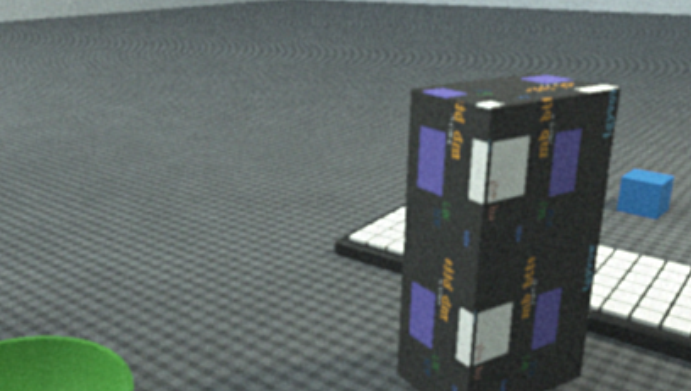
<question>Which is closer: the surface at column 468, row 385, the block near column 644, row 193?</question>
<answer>The surface at column 468, row 385</answer>
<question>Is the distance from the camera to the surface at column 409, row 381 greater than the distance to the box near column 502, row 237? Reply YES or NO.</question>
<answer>YES</answer>
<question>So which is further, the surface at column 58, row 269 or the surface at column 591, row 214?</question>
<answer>The surface at column 58, row 269</answer>
